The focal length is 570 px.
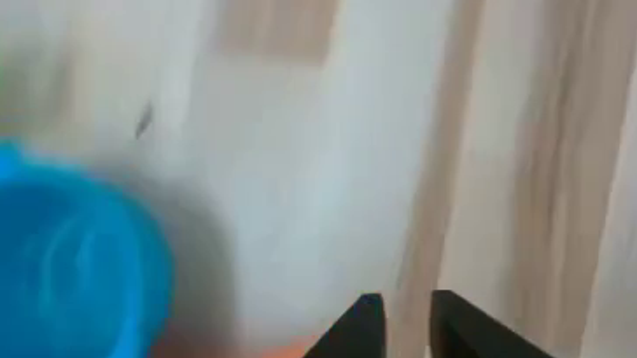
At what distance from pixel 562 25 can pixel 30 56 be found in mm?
169

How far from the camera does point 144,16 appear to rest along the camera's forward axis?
0.618ft

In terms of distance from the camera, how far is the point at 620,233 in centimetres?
15.3

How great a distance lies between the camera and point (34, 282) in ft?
0.550

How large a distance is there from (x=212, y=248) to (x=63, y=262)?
0.043 metres

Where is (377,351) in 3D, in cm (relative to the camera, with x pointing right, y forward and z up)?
(0.8, 7.7, -2.4)

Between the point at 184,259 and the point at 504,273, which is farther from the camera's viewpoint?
the point at 184,259

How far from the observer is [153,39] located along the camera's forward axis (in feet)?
0.614

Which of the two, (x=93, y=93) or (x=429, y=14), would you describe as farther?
(x=93, y=93)

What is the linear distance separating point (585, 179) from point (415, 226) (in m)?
0.050

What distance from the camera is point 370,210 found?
16.9 centimetres

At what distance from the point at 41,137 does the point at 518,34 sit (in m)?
0.155

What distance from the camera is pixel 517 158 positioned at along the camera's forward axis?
0.160m

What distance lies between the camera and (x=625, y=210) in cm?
15.3

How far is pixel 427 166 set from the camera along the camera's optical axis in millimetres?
166

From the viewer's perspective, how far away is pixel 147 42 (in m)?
0.188

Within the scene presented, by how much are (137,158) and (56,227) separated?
33 millimetres

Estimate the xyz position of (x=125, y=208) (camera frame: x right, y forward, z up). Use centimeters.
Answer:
(-5.3, 15.9, -0.8)

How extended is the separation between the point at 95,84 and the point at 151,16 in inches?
1.13

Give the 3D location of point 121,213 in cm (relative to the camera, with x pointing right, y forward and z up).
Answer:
(-5.3, 15.7, -1.0)

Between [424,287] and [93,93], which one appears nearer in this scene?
[424,287]
